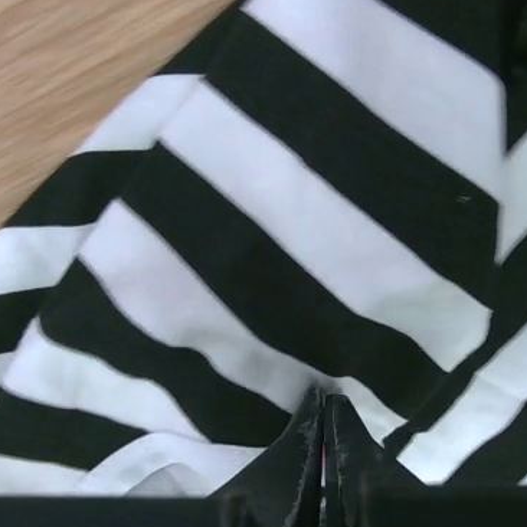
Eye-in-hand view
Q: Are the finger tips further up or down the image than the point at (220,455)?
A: Up.
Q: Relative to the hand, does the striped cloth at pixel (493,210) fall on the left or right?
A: Right.
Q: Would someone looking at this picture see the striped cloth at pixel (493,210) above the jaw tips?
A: Yes.
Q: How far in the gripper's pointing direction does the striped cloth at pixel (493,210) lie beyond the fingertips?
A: 1.4 in.
